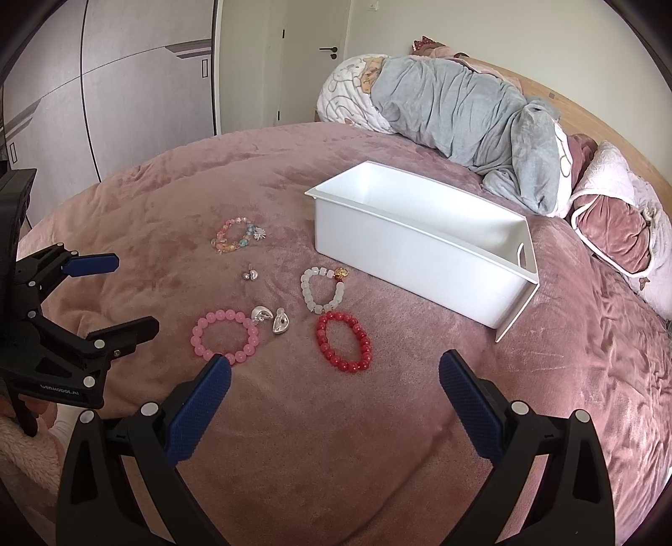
The camera's distance to the point at <318, 253> comes out to 37.4 cm.
The point at <395, 270> and the point at <318, 253> are 11.8 cm apart.
The depth of the point at <213, 387> is 8.6 cm.
The point at <344, 332> is at a depth of 27.0 cm.
